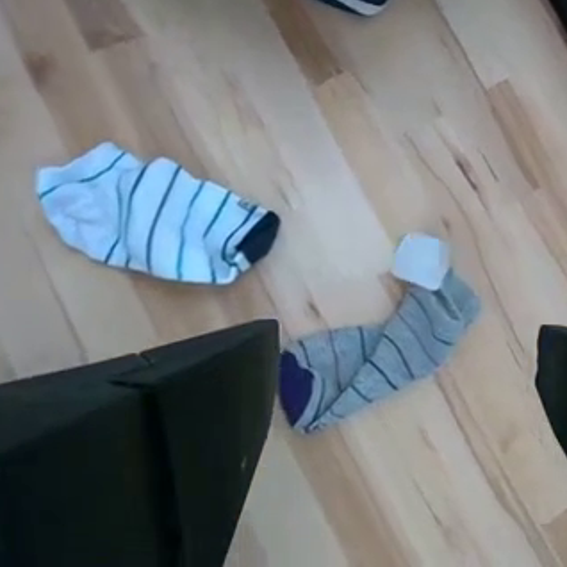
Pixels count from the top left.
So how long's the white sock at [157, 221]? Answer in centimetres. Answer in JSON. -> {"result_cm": 15.2}
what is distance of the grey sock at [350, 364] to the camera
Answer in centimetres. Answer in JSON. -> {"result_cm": 40.1}
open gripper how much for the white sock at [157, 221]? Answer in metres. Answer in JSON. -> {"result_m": 0.075}
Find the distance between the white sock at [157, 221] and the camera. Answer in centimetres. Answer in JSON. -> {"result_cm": 37.2}
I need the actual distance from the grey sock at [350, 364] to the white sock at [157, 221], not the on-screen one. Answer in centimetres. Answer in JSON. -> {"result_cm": 16.0}
